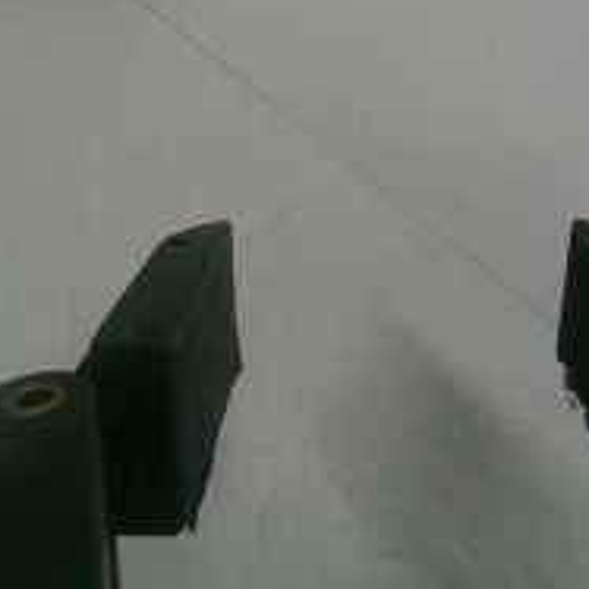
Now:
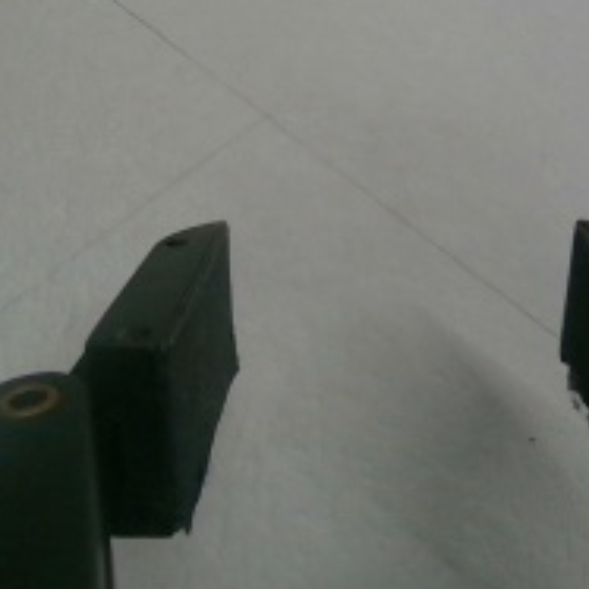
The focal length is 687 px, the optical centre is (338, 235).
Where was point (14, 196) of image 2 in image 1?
[116, 238]
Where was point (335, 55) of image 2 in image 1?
[416, 106]
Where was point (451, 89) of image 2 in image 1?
[530, 141]
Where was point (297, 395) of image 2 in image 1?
[386, 439]
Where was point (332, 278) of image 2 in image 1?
[417, 325]
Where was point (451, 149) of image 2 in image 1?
[532, 200]
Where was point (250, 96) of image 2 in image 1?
[336, 145]
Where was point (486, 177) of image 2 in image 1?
[566, 229]
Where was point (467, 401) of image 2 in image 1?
[552, 452]
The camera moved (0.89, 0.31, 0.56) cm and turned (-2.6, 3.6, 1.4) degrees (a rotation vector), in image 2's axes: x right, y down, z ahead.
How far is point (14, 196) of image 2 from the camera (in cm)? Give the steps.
In image 1: (116, 238)
Lens distortion: small
Without the rotation = (116, 238) rotated by (2.6, -3.6, -1.4) degrees = (67, 213)
Disparity in x = 67 - 14 = 53 px
Pixels from centre = 67 - 338 = -271 px
Depth = (focal length * move right - pixels from centre * move ahead) / disparity = (687 * 0.89 - (-271) * 0.56) / 53 = (611.43 - (-151.76)) / 53 = 763.19 / 53 = 14.4 cm
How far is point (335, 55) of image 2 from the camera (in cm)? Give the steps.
In image 1: (416, 106)
Lens distortion: small
Without the rotation = (416, 106) rotated by (2.6, -3.6, -1.4) degrees = (370, 73)
Disparity in x = 370 - 335 = 35 px
Pixels from centre = 370 - 338 = 32 px
Depth = (focal length * move right - pixels from centre * move ahead) / disparity = (687 * 0.89 - 32 * 0.56) / 35 = (611.43 - 17.92) / 35 = 593.51 / 35 = 17.0 cm
